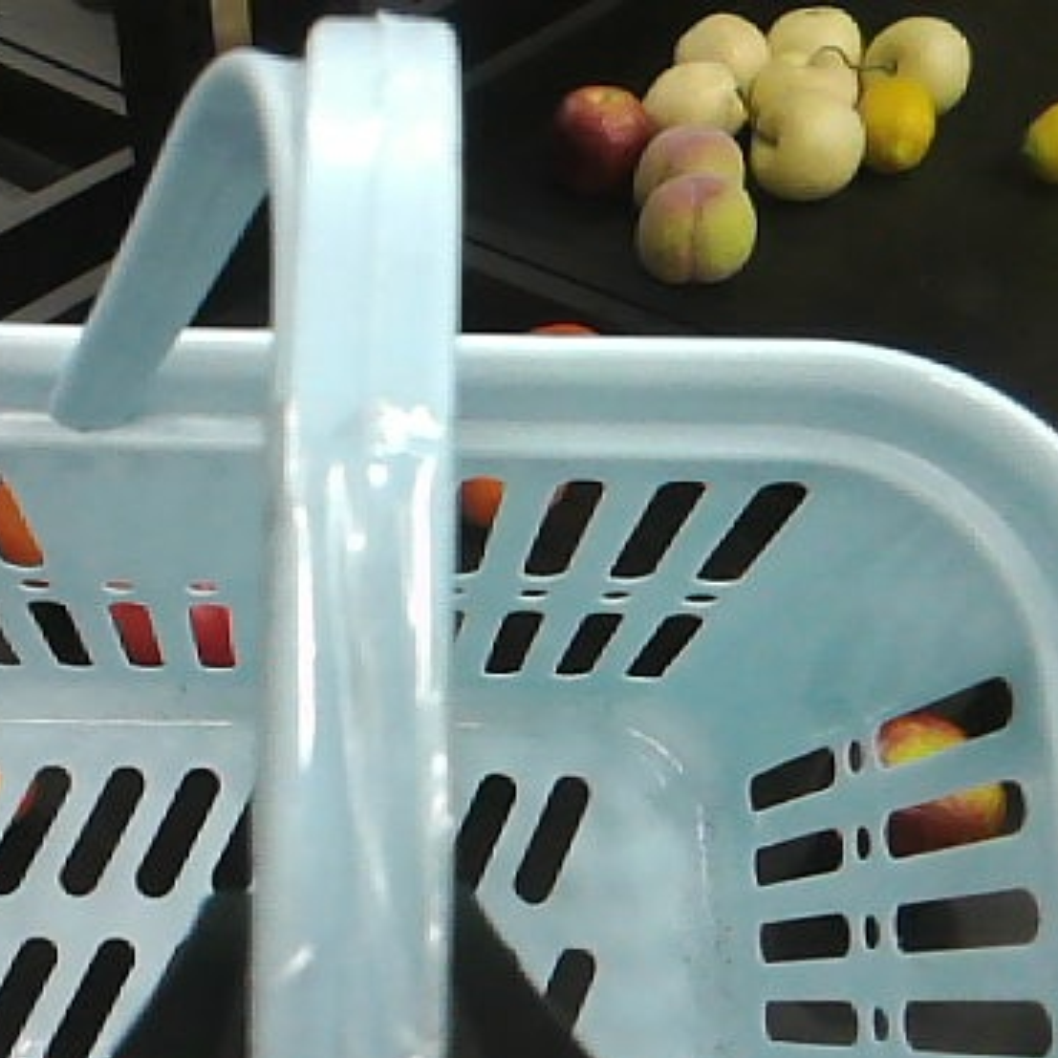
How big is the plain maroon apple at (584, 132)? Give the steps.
Physical span ≈ 6.8 cm
Edge pixels: (555, 117), (637, 159)
Span in pixels = sqrt((637 - 555)^2 + (159 - 117)^2) = 92 px
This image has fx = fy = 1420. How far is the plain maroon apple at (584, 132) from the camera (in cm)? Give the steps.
Distance = focal length * physical span / span in pixels = 1420 * 6.8 / 92 = 105.0 cm
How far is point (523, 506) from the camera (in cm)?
25.9
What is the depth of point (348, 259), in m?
0.101
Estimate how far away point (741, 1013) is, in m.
0.309
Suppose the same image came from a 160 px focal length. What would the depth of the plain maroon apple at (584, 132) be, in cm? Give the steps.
Distance = focal length * physical span / span in pixels = 160 * 6.8 / 92 = 11.8 cm
